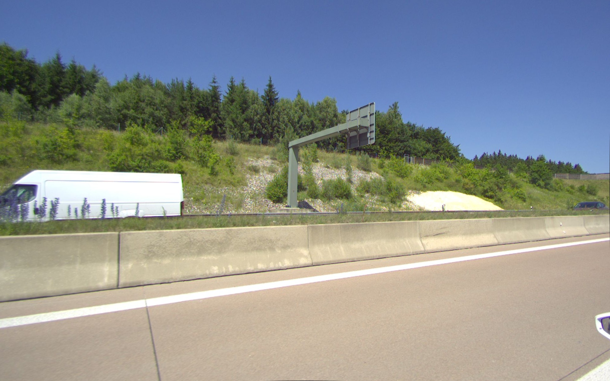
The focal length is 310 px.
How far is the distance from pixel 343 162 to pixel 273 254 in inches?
1823

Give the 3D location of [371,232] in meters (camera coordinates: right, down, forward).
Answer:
(1.57, 0.94, 7.67)

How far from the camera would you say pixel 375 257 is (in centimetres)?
720

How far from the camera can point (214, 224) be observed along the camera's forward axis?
19.7 ft

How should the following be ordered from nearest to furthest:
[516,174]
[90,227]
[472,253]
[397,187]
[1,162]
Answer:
[90,227] → [472,253] → [1,162] → [397,187] → [516,174]

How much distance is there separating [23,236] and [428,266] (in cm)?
681

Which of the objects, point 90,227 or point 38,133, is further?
point 38,133

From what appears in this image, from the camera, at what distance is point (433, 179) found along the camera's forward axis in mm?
55273

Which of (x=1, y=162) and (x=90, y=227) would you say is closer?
(x=90, y=227)

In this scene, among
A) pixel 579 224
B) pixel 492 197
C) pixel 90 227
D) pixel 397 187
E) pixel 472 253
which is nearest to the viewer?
pixel 90 227

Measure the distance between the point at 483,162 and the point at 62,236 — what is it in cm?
7698

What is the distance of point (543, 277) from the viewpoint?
5.68m

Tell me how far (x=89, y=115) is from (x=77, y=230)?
53.2 meters

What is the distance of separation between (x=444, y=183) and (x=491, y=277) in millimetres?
53932

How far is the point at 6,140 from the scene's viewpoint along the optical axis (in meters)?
26.4

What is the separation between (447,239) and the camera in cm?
903

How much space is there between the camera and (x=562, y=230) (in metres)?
12.6

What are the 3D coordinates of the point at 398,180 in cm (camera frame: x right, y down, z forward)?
(1362, -170, 4661)

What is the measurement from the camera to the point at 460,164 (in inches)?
2435

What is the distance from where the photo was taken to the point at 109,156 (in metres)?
29.1

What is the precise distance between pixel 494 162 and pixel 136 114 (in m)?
69.5

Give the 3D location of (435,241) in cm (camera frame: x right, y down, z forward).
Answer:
(355, 131, 870)

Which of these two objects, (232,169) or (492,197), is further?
(492,197)
